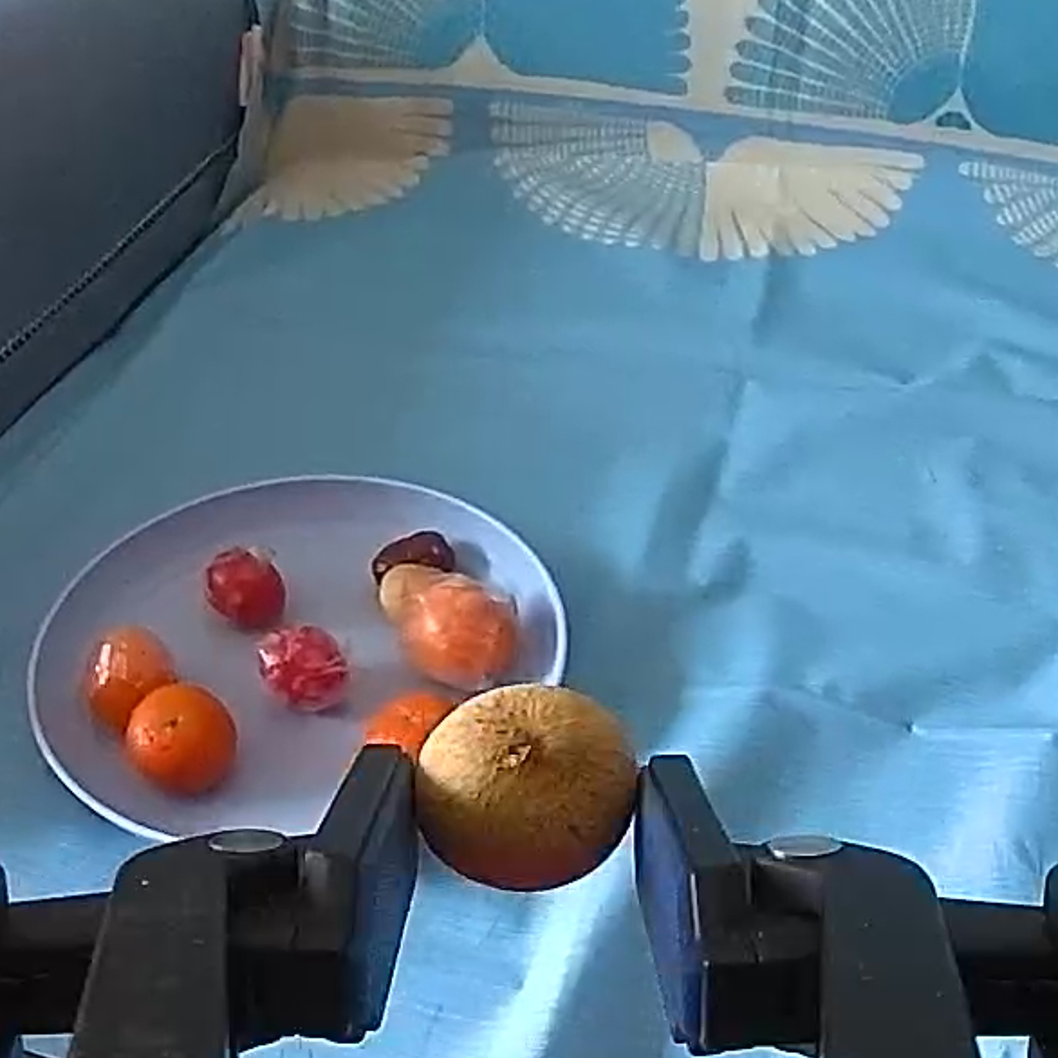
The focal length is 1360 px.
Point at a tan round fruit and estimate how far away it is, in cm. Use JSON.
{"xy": [528, 786], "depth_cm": 12.8}
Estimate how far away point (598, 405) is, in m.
0.640
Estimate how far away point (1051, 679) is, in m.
0.475
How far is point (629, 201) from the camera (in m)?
0.794
